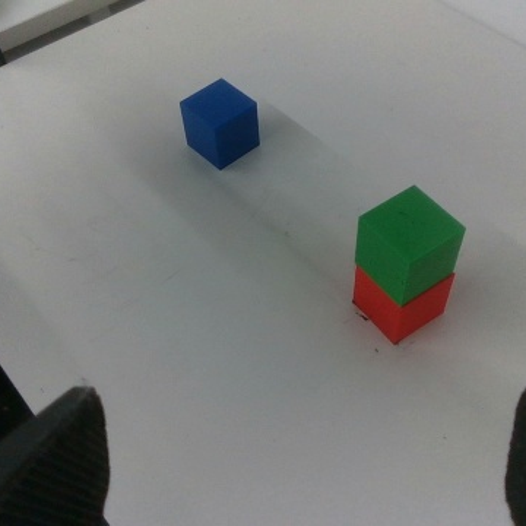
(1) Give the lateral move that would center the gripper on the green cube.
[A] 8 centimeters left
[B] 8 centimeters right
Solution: [B] 8 centimeters right
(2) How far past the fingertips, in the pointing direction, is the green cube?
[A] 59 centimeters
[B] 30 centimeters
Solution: [B] 30 centimeters
